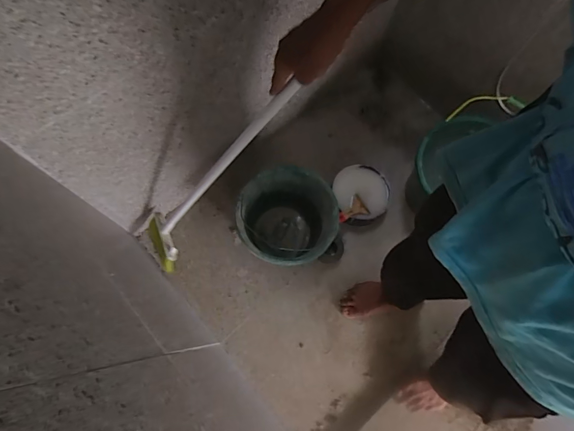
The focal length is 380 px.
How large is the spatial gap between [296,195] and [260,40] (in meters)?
0.453

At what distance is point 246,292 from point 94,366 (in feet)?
2.589

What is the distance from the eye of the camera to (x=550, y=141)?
271 millimetres

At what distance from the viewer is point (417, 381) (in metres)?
1.038

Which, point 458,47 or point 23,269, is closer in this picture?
point 23,269

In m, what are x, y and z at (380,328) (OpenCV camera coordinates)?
(0.269, 0.326, 1.103)

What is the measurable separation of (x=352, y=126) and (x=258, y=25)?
55.7cm

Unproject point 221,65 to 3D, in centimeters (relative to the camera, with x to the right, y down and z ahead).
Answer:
(-13.9, -31.8, 81.3)

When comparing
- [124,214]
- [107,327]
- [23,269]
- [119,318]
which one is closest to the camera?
[23,269]

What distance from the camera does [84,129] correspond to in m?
0.666

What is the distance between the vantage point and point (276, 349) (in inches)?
41.96

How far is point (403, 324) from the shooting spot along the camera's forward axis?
1104 millimetres

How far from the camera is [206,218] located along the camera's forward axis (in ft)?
3.827

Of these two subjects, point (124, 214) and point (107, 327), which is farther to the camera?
point (124, 214)

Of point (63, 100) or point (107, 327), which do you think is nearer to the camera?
point (107, 327)

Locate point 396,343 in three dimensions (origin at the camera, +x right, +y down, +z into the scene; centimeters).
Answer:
(31.2, 36.2, 108.9)

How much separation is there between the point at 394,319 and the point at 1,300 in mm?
1014

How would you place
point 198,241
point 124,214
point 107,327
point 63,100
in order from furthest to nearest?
1. point 198,241
2. point 124,214
3. point 63,100
4. point 107,327

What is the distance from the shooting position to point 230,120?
1.005 metres

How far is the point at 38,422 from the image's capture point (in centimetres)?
21.1

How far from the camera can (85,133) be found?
0.676 meters

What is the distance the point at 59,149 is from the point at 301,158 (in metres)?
0.726

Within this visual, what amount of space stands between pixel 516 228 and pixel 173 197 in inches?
36.69
